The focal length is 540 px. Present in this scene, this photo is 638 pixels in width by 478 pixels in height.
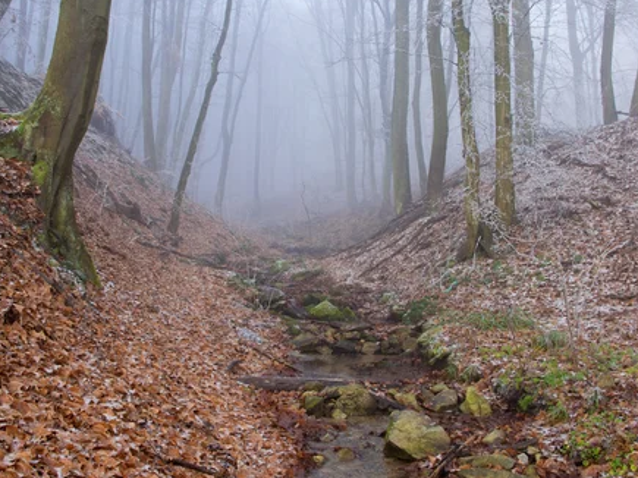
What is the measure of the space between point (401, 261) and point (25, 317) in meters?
11.3

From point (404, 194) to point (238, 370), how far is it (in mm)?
12983

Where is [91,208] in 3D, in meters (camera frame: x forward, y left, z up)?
(13.11, 5.59, 0.74)

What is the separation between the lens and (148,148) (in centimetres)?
2666

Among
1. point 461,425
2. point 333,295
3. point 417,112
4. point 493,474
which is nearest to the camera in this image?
point 493,474

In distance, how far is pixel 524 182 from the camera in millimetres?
14260

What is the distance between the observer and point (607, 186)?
13.0m

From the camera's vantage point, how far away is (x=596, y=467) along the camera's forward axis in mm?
5401

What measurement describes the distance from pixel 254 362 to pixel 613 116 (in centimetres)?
1382

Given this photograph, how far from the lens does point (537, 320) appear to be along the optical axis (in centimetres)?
923

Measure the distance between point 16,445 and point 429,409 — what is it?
18.1ft

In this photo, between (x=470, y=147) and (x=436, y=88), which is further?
(x=436, y=88)

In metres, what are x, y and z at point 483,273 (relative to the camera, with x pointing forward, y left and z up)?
(11.97, -3.64, -0.77)

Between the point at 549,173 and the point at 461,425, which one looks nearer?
the point at 461,425

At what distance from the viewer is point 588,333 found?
8255 mm

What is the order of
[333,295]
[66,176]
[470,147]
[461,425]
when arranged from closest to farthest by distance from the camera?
1. [461,425]
2. [66,176]
3. [470,147]
4. [333,295]

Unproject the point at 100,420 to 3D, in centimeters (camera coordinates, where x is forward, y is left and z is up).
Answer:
(466, 191, -158)

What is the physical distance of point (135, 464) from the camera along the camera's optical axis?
4268 millimetres

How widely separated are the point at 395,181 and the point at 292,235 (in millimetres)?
12034

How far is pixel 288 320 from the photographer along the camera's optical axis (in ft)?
42.3

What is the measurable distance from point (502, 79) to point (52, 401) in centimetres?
1112

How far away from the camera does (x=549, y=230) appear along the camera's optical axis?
1240 cm

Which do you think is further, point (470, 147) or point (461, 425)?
point (470, 147)
